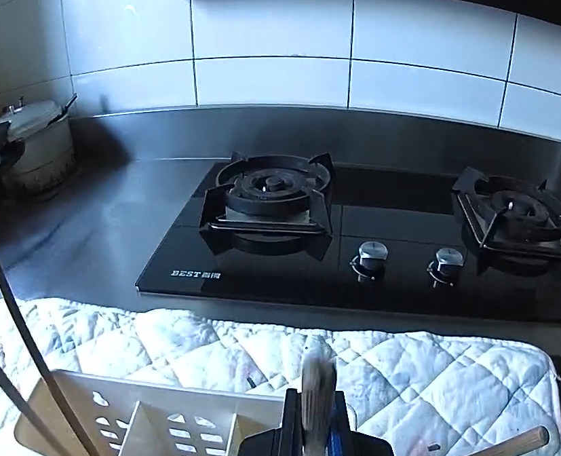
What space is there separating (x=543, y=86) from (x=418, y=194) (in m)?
0.388

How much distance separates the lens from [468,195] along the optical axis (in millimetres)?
687

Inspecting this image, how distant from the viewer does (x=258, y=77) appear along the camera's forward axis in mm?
851

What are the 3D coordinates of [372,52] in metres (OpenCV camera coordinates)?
(0.178, -0.361, 0.782)

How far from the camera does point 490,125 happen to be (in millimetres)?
806

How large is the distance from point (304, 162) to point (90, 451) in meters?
0.607

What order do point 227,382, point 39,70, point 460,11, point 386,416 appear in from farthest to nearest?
point 39,70 > point 460,11 > point 227,382 > point 386,416

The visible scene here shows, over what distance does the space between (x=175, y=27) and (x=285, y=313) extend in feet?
2.186

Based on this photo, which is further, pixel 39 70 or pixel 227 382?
pixel 39 70

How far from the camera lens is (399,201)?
2.429 feet

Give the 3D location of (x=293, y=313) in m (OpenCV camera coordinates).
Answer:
(0.016, 0.104, 0.503)

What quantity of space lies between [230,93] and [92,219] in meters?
0.391

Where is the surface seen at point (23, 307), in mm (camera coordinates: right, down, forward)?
(-352, 93, 486)

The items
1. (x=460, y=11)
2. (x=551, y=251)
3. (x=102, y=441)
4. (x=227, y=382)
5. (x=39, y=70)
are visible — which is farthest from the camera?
(x=39, y=70)

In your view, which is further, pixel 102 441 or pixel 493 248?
pixel 493 248

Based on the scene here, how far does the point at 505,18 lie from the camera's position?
681 mm

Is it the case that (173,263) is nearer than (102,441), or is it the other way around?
(102,441)

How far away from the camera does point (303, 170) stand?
0.733 m

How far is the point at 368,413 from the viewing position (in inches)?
13.73

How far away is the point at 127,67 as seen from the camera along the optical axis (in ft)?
2.861

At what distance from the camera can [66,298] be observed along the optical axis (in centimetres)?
54.1

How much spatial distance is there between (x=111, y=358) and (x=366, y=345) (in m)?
0.277

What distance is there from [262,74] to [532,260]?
0.631 m
